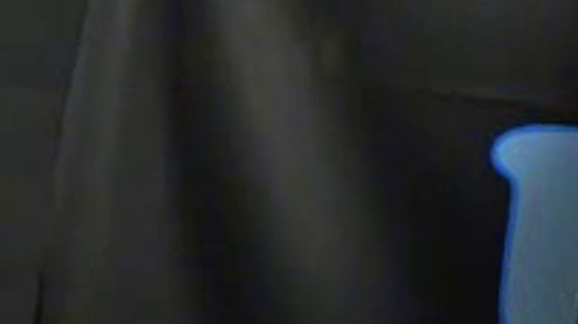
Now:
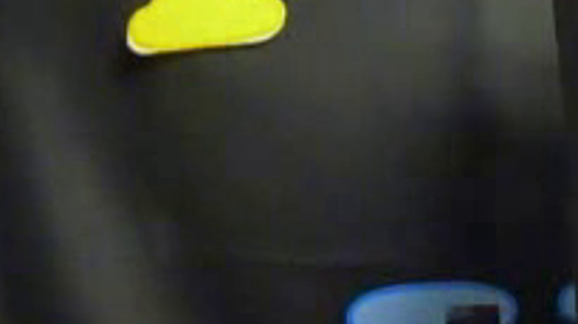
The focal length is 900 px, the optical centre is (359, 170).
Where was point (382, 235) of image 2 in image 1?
[535, 76]
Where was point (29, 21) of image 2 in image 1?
out of view
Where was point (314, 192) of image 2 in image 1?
[477, 37]
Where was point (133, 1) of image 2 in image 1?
out of view
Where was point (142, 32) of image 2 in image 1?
out of view
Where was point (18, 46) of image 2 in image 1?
out of view
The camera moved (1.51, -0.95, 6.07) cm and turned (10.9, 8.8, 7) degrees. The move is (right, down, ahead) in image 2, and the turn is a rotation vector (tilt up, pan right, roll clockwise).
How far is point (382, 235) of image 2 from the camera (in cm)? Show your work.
Match in image 1: (535, 76)
Lens distortion: too large to triangulate
Depth by eye ~ 91.4 cm
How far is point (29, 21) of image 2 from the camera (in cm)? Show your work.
Match in image 1: out of view, so can't triangulate
Depth by eye ~ 99.8 cm
